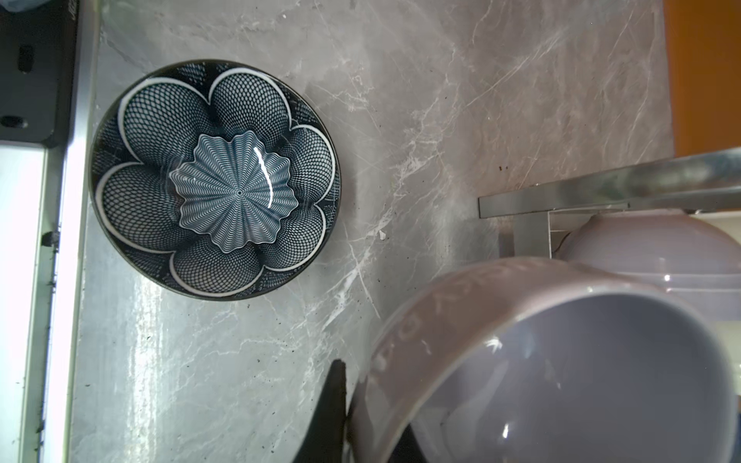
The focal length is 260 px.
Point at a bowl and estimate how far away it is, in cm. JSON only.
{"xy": [214, 168], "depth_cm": 16.8}
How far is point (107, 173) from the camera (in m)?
0.12
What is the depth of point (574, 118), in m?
0.33
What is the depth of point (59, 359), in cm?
15.1
